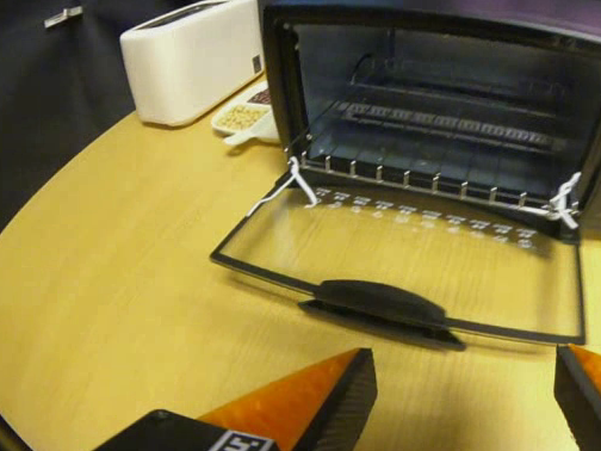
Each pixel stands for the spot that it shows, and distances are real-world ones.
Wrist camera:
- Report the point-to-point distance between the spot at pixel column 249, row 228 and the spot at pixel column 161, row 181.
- 159 millimeters
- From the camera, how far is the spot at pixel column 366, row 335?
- 259 millimeters
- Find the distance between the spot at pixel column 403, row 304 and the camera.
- 227 millimeters
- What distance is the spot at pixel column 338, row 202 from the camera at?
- 363 millimeters
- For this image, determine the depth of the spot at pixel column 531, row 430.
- 178 millimeters
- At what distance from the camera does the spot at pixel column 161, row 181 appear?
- 443 millimeters
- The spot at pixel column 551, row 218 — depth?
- 254 millimeters
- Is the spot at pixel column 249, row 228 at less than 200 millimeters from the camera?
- no
